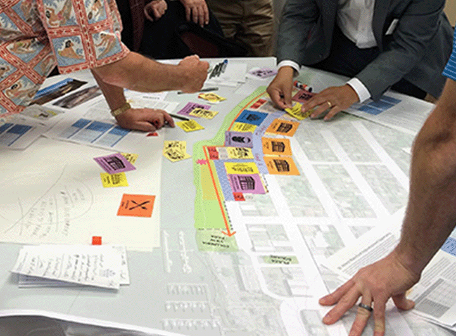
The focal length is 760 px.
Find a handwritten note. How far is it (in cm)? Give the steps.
Pixel: (76, 264)
Edge pixels: (18, 260), (126, 268)
Span in pixels = sqrt((126 - 18)^2 + (268 - 260)^2) = 108 px
True span ≈ 21.1 cm
Distance = focal length * true span / span in pixels = 760 * 21.1 / 108 = 148.5 cm
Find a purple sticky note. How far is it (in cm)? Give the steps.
Pixel: (114, 163)
Edge pixels: (94, 159), (135, 168)
Span in pixels = sqrt((135 - 94)^2 + (168 - 159)^2) = 42 px
True span ≈ 10.1 cm
Distance = focal length * true span / span in pixels = 760 * 10.1 / 42 = 182.8 cm
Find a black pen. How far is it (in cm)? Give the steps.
Pixel: (202, 90)
Edge pixels: (177, 92), (218, 88)
Span in pixels = sqrt((218 - 177)^2 + (92 - 88)^2) = 41 px
True span ≈ 11.9 cm
Distance = focal length * true span / span in pixels = 760 * 11.9 / 41 = 220.6 cm
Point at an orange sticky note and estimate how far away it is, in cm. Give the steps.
Pixel: (136, 205)
Edge pixels: (119, 206), (153, 203)
Span in pixels = sqrt((153 - 119)^2 + (206 - 203)^2) = 34 px
True span ≈ 7.4 cm
Distance = focal length * true span / span in pixels = 760 * 7.4 / 34 = 165.4 cm
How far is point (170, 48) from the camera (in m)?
2.857
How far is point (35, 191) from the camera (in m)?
1.664
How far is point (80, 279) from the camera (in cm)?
143.1
